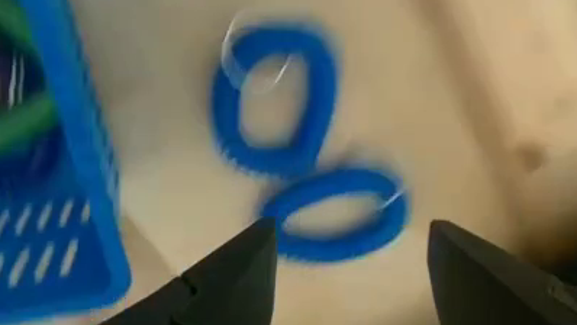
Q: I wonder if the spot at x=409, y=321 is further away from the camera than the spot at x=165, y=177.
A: Yep
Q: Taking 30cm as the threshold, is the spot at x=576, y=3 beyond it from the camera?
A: Nope
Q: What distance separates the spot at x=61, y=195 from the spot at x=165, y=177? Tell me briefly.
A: They're about 3.5cm apart.
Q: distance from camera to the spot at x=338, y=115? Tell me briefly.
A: 17.6cm.
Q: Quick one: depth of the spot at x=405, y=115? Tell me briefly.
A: Roughly 17.9cm from the viewpoint.
